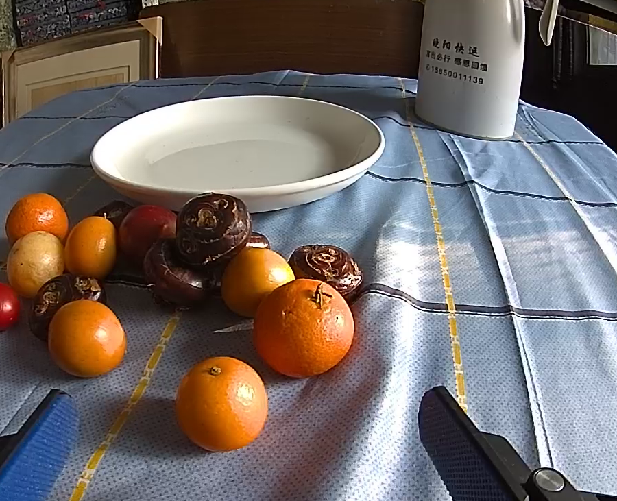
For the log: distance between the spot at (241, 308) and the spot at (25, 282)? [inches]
5.3
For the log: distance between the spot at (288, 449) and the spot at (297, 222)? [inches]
7.0
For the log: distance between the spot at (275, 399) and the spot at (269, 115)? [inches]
14.1
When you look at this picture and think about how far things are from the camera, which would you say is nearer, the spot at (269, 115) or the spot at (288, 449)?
spot at (288, 449)
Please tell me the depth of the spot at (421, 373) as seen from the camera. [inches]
7.7
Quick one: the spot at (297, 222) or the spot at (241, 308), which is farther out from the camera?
spot at (297, 222)
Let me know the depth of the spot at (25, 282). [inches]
8.3
